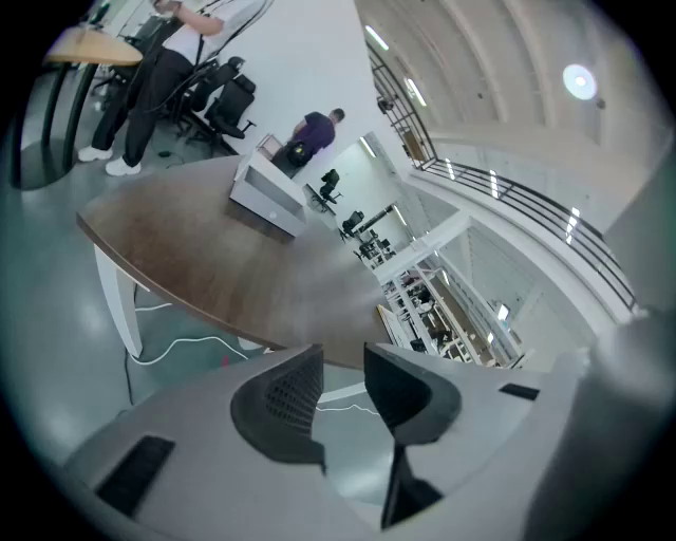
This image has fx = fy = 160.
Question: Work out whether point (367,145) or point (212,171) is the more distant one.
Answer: Point (367,145).

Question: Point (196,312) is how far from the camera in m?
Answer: 0.16 metres.

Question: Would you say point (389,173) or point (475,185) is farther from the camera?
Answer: Point (389,173).

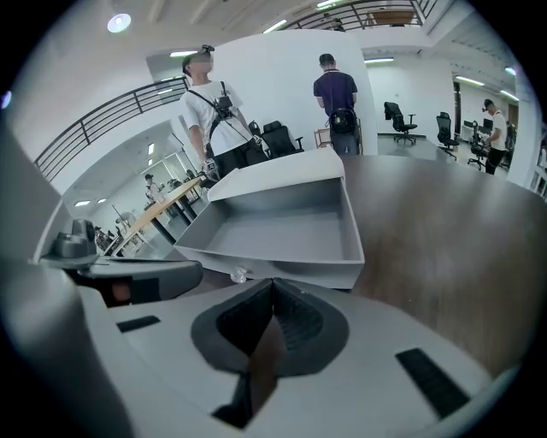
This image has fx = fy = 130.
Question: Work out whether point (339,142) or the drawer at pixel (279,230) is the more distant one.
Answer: Point (339,142).

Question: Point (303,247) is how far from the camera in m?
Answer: 0.16 metres.

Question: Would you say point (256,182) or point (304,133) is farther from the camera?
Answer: Point (304,133).

